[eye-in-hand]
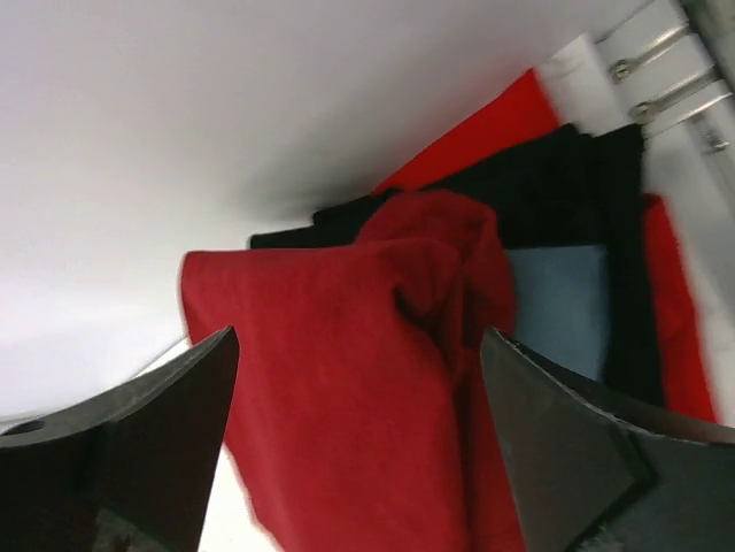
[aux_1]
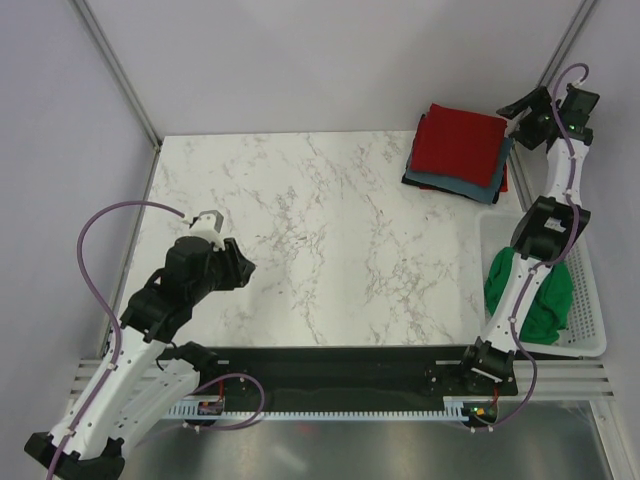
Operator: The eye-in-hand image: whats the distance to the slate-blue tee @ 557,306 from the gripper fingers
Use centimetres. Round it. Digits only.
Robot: 9
